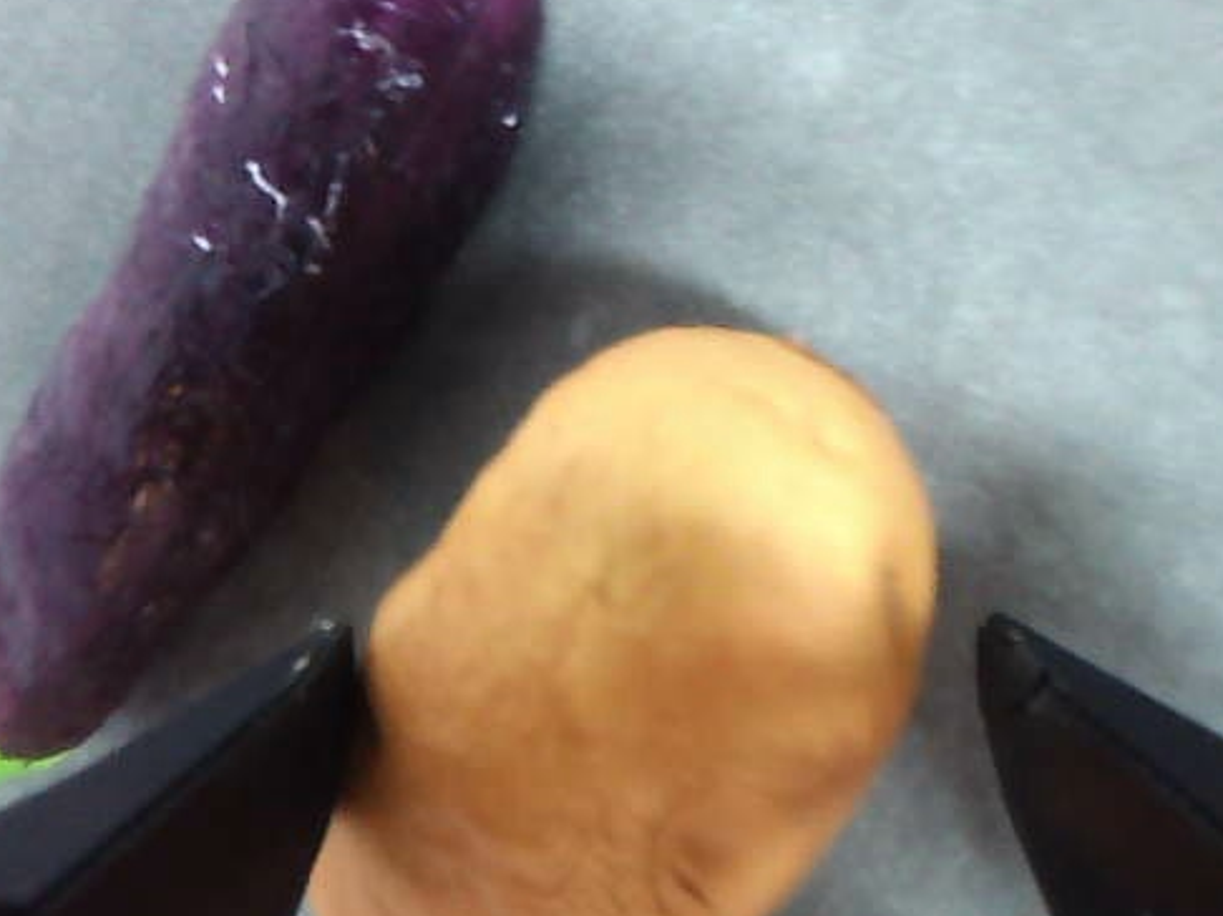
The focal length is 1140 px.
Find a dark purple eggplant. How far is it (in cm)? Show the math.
Location: (252, 303)
Edge pixels: (96, 297), (323, 426)
Apparent size = sqrt((323 - 96)**2 + (426 - 297)**2) = 261 px
Actual size ~ 3.9 cm
Distance from the camera = focal length * actual size / apparent size = 1140 * 3.9 / 261 = 17.0 cm
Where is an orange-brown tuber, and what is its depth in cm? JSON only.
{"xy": [637, 655], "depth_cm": 11.2}
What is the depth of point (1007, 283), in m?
0.17
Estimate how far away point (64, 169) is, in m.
0.22
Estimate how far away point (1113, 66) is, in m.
0.17
